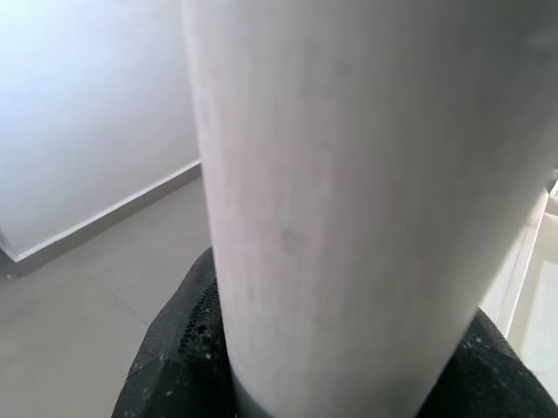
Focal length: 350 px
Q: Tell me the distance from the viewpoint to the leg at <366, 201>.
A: Estimated at 4.6 cm.
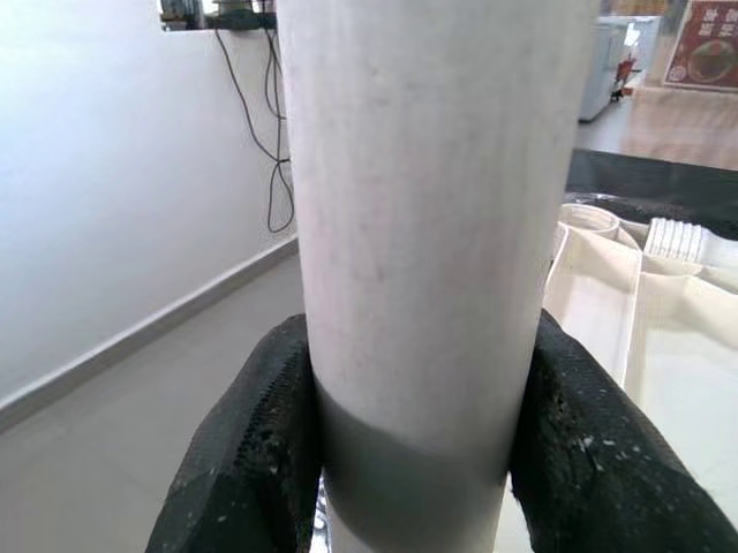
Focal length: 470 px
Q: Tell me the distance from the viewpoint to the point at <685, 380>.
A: Estimated at 23.7 cm.
